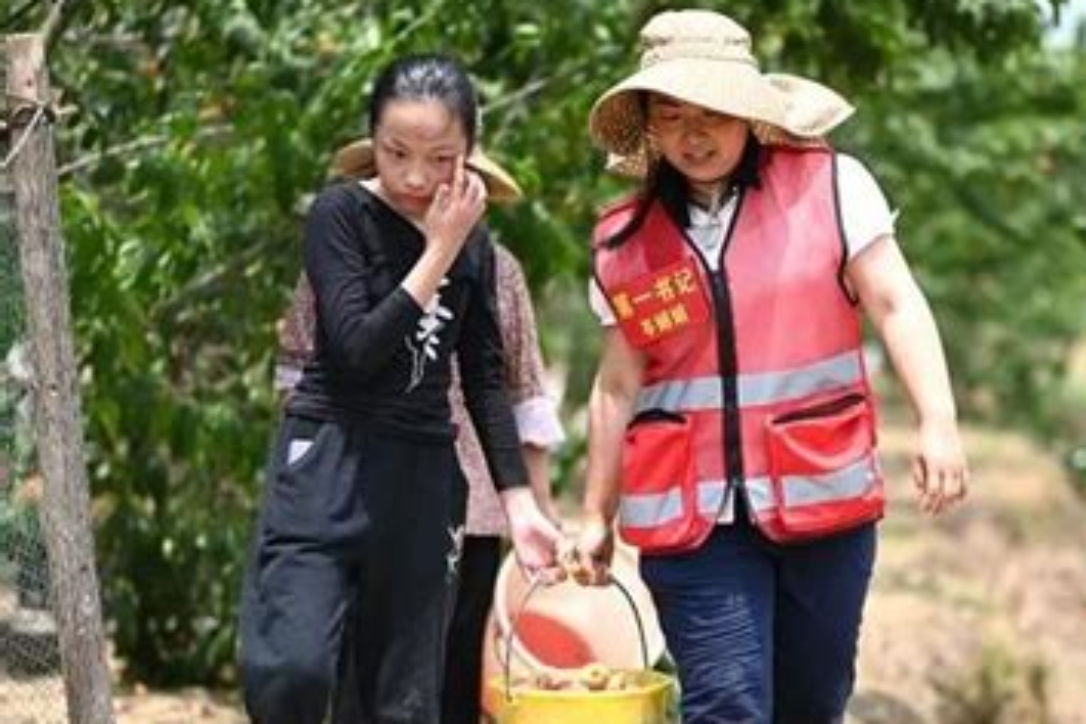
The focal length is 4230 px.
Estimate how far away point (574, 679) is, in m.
8.864
